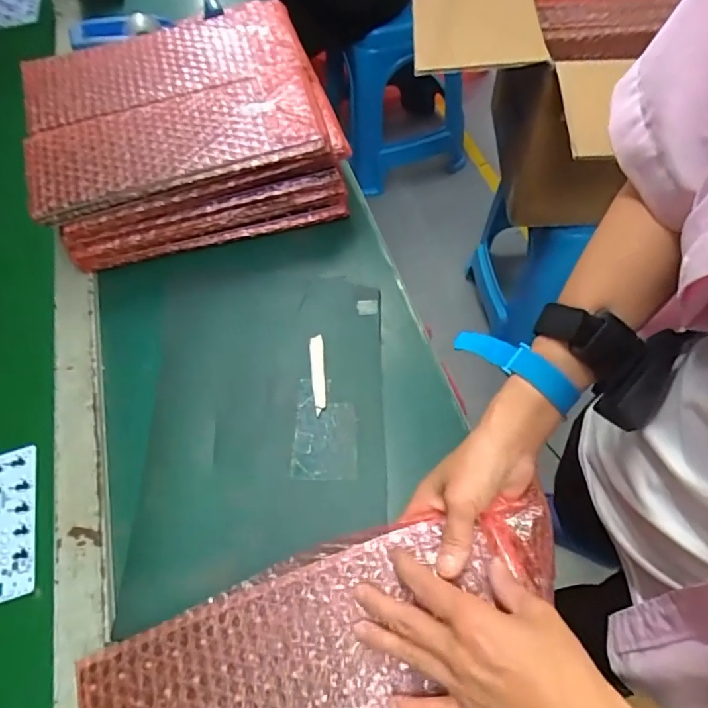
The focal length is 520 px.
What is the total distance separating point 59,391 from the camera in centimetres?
48.8

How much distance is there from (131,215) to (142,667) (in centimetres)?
38.8

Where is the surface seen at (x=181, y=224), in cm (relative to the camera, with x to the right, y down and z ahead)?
(-17.7, -13.4, 53.8)

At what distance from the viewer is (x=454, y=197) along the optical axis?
6.143 ft

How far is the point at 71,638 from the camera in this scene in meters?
0.375

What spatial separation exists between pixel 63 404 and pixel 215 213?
233 millimetres

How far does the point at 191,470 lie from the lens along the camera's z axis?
0.448 metres

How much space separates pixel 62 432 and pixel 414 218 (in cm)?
156.4

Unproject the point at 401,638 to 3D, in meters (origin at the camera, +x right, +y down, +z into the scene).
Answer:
(0.028, 0.169, 0.314)

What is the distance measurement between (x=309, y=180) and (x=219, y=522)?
1.115 feet

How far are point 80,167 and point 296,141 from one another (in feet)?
0.686

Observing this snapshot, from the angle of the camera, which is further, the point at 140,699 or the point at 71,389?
the point at 71,389

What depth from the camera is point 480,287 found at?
134.5cm

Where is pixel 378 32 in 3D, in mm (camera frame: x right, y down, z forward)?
(62, -814, 1312)

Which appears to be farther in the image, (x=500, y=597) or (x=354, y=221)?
(x=354, y=221)

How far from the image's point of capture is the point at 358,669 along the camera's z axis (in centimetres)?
32.9

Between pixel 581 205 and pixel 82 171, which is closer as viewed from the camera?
pixel 82 171

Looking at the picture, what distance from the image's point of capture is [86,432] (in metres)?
0.460

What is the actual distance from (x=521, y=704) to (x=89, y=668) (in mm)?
275

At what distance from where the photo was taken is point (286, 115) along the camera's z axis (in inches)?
19.71

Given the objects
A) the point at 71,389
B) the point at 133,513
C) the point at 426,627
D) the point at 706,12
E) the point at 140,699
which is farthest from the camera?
the point at 71,389

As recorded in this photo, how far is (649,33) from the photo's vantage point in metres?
0.843

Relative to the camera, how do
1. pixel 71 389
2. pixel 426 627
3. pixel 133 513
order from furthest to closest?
pixel 71 389 > pixel 133 513 > pixel 426 627
